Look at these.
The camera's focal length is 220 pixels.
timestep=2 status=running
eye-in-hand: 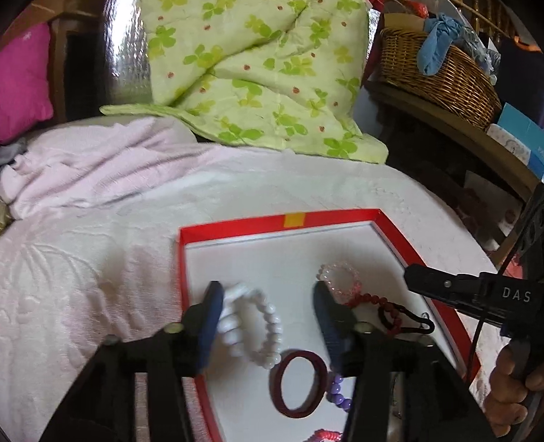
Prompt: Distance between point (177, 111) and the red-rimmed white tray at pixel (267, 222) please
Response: 15.5 inches

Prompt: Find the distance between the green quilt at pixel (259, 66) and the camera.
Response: 21.4 inches

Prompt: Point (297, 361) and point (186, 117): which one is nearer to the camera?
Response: Point (297, 361)

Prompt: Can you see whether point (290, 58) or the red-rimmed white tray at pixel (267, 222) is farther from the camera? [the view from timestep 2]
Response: Point (290, 58)

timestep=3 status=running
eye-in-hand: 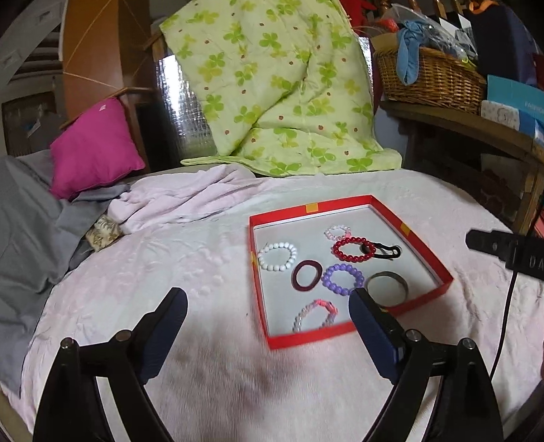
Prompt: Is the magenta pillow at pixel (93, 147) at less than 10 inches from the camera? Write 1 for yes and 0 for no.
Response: 0

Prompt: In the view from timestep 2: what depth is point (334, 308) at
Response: 3.6 inches

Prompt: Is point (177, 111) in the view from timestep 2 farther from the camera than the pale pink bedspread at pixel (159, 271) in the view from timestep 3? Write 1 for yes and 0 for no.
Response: 1

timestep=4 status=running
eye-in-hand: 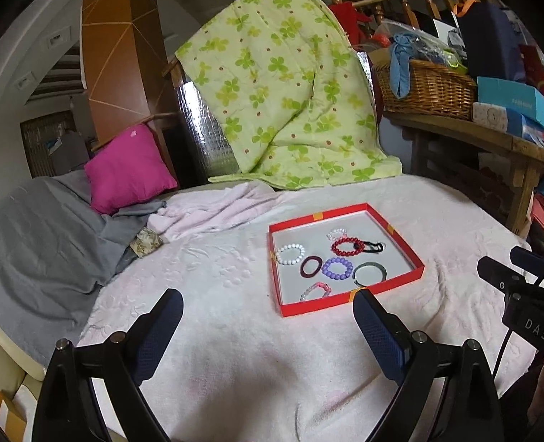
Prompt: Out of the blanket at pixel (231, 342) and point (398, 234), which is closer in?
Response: The blanket at pixel (231, 342)

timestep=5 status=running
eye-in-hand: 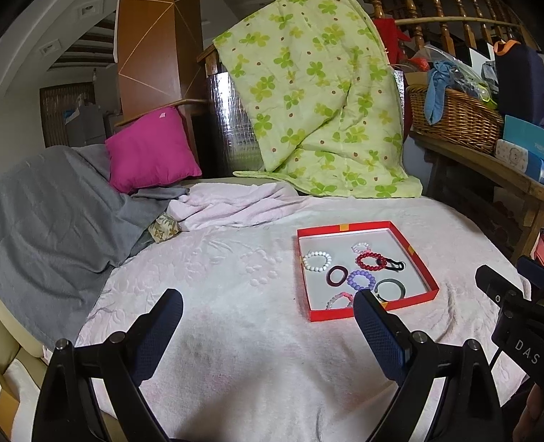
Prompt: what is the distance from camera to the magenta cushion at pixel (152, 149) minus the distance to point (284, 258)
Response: 9.6 inches

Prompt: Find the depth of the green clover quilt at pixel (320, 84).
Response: 33.7 inches

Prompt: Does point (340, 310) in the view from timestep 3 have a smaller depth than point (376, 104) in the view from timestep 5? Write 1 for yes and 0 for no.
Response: 1

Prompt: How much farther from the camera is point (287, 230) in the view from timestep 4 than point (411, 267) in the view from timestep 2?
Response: 16.0 inches

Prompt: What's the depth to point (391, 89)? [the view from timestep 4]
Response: 23.4 inches

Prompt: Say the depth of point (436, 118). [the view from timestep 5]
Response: 22.7 inches

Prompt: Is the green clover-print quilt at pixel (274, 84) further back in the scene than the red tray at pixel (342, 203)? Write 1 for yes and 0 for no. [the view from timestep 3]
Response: 1

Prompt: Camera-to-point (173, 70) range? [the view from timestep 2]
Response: 19.1 inches

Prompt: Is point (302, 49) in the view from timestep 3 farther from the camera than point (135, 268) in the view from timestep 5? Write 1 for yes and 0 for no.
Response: 1

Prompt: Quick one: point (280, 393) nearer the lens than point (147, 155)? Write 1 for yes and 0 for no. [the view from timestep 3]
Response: 1

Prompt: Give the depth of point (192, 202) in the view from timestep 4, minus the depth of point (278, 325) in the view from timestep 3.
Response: 20.1 inches

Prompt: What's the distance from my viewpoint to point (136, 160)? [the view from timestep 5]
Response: 28.2 inches

